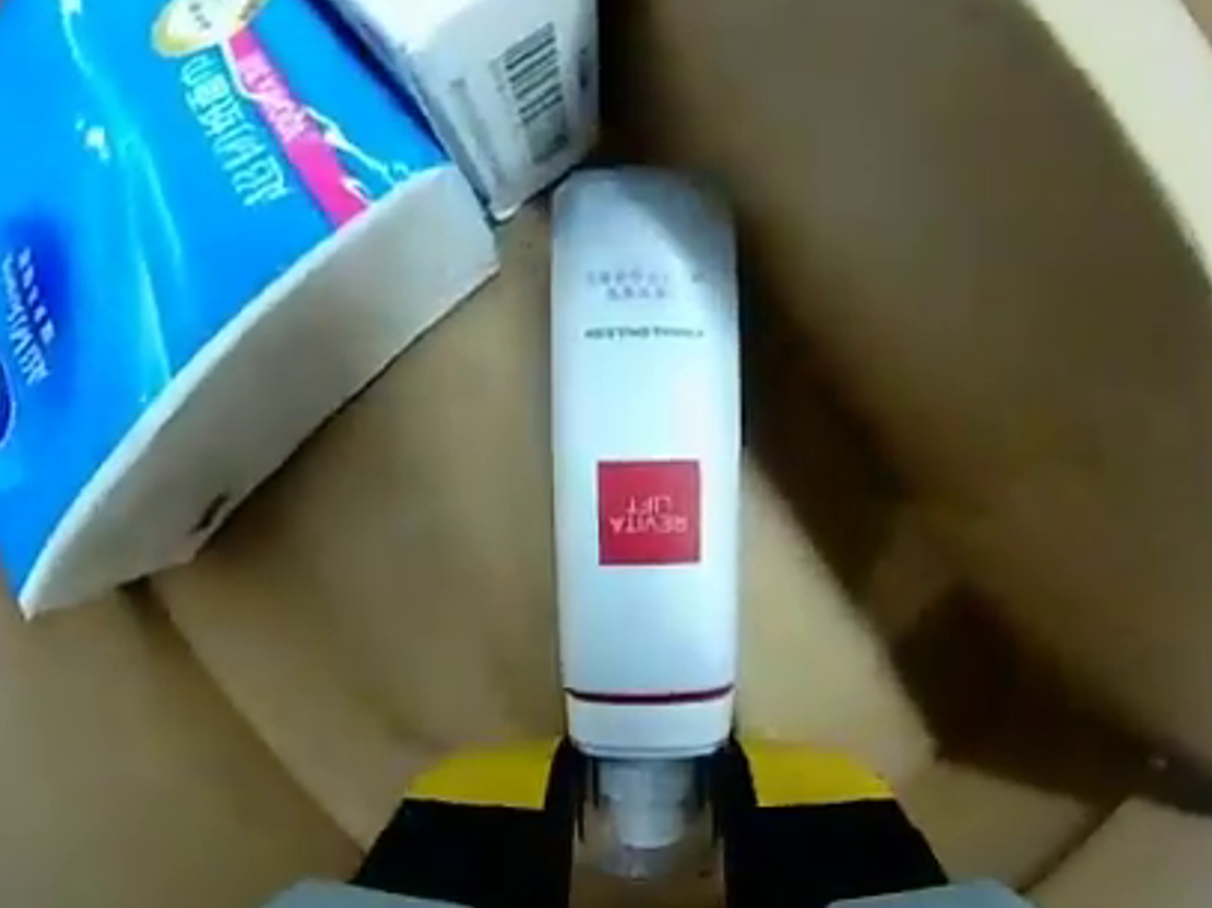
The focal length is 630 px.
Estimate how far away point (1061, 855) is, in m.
0.072
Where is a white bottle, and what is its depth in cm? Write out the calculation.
Pixel: (644, 299)
Edge pixels: (555, 512), (737, 512)
Span in pixels = 737 - 555 = 182 px
True span ~ 2.8 cm
Depth = focal length * true span / span in pixels = 630 * 2.8 / 182 = 9.7 cm
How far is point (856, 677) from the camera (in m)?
0.119
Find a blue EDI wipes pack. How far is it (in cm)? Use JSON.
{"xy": [189, 218], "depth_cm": 5.7}
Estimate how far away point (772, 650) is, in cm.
11.9
